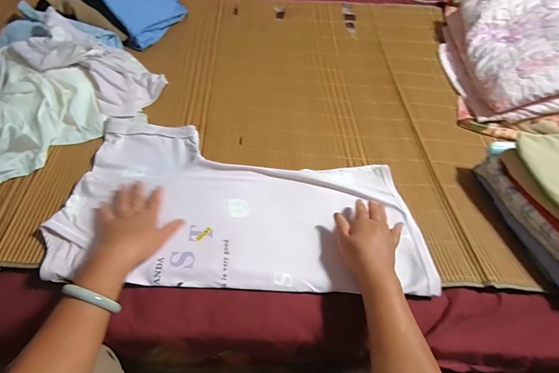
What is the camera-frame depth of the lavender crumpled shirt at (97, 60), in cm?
68.3
